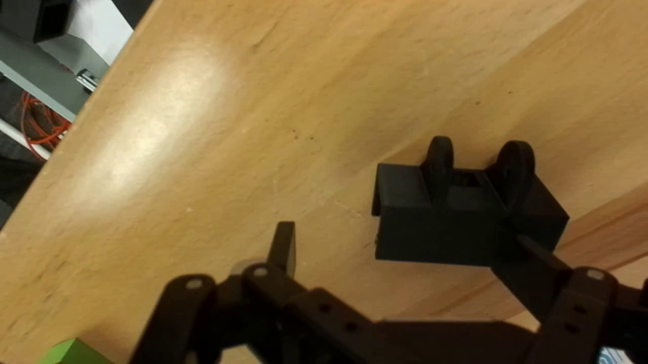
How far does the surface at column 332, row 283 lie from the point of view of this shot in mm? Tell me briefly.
The camera is 223 millimeters from the surface at column 332, row 283.
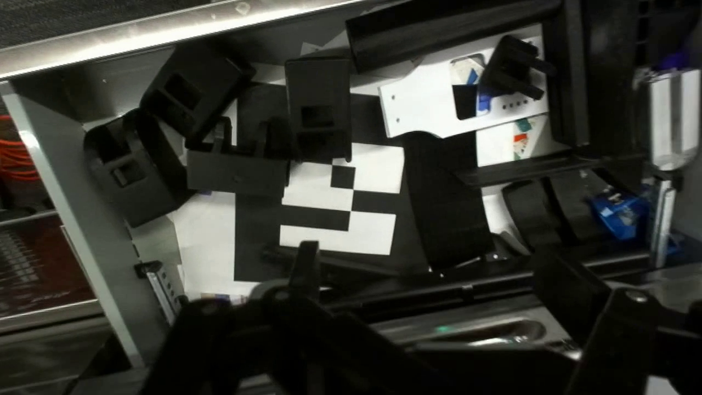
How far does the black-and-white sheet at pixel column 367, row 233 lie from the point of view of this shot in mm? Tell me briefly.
The camera is 369 millimeters from the black-and-white sheet at pixel column 367, row 233.
